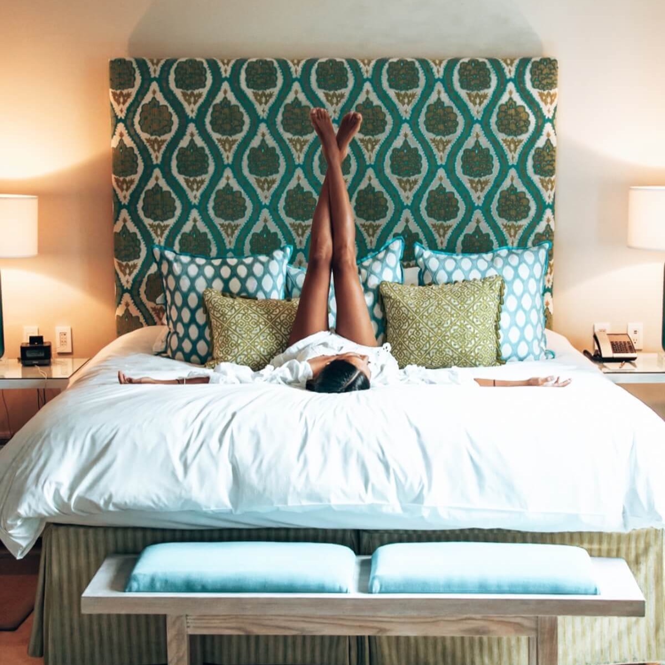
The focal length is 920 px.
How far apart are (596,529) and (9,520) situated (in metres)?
1.58

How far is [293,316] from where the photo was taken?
12.0 feet

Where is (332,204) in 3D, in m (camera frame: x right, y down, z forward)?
(0.00, -0.53, 3.80)

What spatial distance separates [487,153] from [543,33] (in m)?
0.60

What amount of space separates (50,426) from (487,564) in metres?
1.27

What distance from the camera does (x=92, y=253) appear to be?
430 centimetres

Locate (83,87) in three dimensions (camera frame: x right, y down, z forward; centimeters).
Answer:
(-114, -112, 421)

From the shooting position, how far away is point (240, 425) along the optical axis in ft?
8.27

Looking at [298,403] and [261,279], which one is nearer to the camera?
[298,403]

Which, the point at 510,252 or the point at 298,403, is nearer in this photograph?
the point at 298,403

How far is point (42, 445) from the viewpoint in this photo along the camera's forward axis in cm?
254

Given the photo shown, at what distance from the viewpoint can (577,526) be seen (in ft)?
8.05

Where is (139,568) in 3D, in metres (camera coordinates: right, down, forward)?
(-0.47, 0.58, 2.26)

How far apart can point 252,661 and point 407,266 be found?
212 cm

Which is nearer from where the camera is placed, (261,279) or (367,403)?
(367,403)

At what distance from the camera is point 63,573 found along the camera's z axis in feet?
8.36

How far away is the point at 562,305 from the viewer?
4.32 meters

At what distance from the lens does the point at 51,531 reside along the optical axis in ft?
8.33

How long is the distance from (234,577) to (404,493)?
498 mm

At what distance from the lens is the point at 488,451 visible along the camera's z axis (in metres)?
2.46

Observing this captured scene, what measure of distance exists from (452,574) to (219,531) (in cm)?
69
